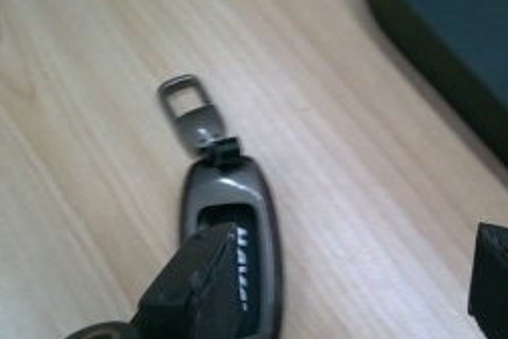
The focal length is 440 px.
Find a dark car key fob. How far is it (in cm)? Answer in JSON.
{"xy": [224, 192], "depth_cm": 18.0}
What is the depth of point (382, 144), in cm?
21.3
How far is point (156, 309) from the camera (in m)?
0.068
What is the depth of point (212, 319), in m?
0.079
